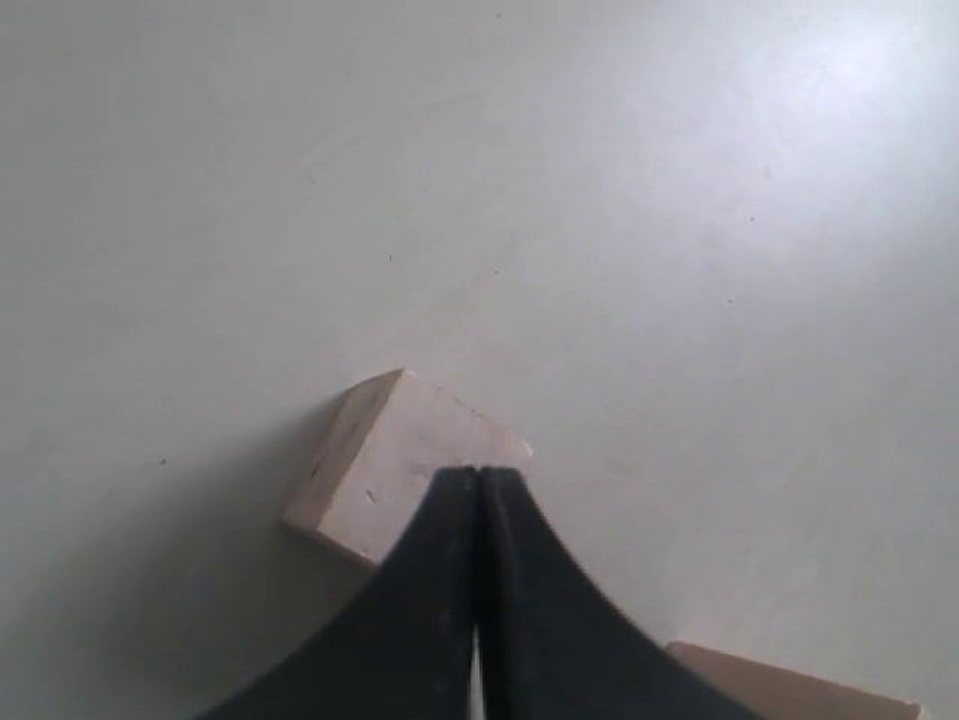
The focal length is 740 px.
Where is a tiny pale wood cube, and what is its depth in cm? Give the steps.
Pixel: (394, 456)
Endpoints: (366, 563), (455, 394)
Span in pixels = sqrt((455 - 366)**2 + (563 - 394)**2) = 191 px
Real span ~ 4.3 cm
Distance = focal length * real span / span in pixels = 740 * 4.3 / 191 = 16.7 cm
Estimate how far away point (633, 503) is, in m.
0.238
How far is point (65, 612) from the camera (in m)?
0.163
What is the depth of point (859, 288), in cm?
31.4
